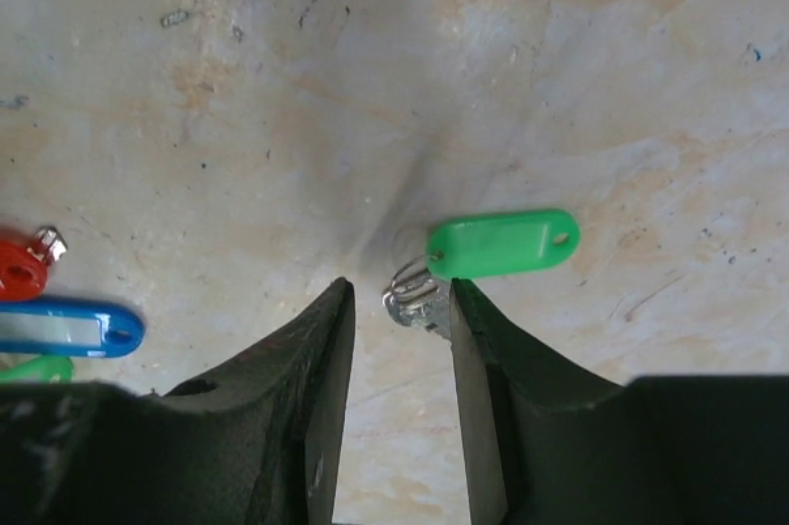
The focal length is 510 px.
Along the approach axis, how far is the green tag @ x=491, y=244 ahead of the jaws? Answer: 13 mm
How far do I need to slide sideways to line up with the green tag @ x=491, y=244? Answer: Right by 26 mm
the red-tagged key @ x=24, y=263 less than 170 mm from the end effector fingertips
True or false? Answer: True
